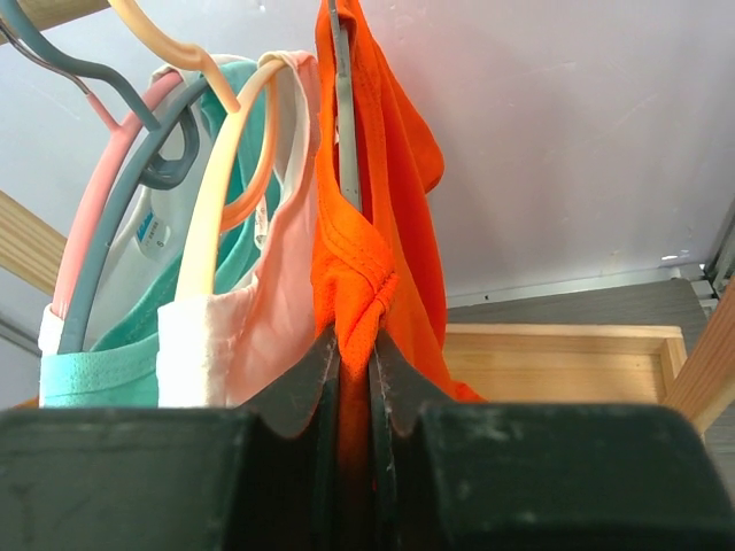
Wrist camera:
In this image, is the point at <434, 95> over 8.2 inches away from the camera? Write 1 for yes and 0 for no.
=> 1
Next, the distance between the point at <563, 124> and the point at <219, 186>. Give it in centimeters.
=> Roughly 41.1 centimeters.
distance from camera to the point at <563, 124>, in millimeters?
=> Roughly 463 millimeters.
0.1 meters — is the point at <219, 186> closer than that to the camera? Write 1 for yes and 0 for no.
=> 0
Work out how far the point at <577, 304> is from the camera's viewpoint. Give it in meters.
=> Roughly 0.629 meters.
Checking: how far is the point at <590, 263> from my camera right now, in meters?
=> Roughly 0.633 meters.
